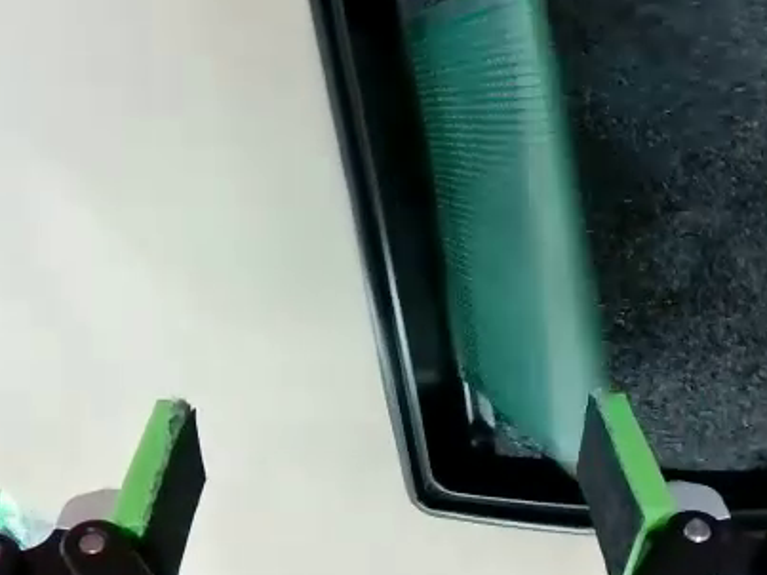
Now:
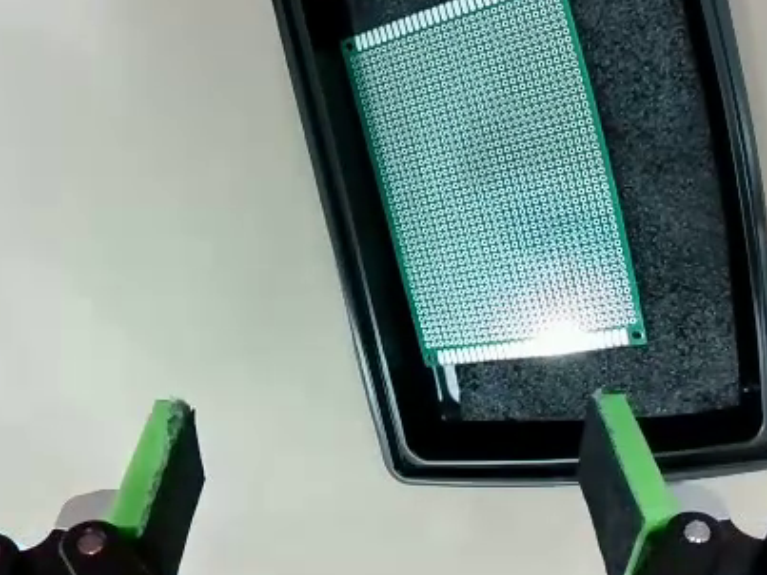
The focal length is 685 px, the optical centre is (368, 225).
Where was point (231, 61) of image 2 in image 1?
[256, 34]
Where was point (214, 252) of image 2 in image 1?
[232, 242]
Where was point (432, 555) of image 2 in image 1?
[451, 574]
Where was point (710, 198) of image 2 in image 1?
out of view
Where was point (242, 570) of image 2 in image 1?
[252, 564]
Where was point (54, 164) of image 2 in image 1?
[64, 132]
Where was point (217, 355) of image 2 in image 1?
[233, 350]
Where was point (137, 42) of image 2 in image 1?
[154, 6]
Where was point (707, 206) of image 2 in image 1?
out of view
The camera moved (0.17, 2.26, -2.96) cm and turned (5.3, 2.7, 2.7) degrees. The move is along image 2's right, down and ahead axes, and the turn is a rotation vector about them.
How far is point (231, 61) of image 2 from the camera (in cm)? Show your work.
Match in image 1: (256, 34)
Lens distortion: small
Without the rotation = (256, 34) rotated by (-5.3, -2.7, -2.7) degrees = (218, 105)
Disparity in y = 105 − 61 = 44 px
Pixels from centre = 105 − 225 = -120 px
Depth = (focal length × move down − pixels from centre × move ahead) ÷ disparity = (685 × 2.26 − (-120) × (-2.96)) ÷ 44 = (1548.1 − 355.2) ÷ 44 = 1192.9 ÷ 44 = 27.1 cm
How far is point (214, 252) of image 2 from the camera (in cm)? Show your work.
Match in image 1: (232, 242)
Lens distortion: small
Without the rotation = (232, 242) rotated by (-5.3, -2.7, -2.7) degrees = (199, 314)
Disparity in y = 314 − 252 = 62 px
Pixels from centre = 314 − 225 = 89 px
Depth = (focal length × move down − pixels from centre × move ahead) ÷ disparity = (685 × 2.26 − 89 × (-2.96)) ÷ 62 = (1548.1 − (-263.44)) ÷ 62 = 1811.54 ÷ 62 = 29.2 cm
